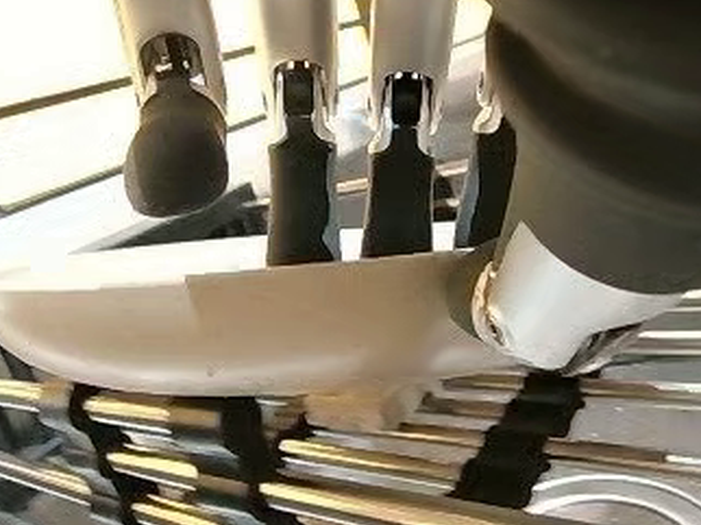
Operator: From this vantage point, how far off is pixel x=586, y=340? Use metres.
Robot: 0.10
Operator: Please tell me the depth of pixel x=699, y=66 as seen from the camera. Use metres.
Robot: 0.05
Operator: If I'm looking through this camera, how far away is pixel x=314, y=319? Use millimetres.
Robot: 122
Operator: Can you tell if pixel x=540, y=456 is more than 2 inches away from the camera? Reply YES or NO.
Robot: YES.
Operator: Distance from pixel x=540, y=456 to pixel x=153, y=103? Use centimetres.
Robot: 10
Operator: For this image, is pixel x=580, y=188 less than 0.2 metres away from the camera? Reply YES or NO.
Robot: YES.
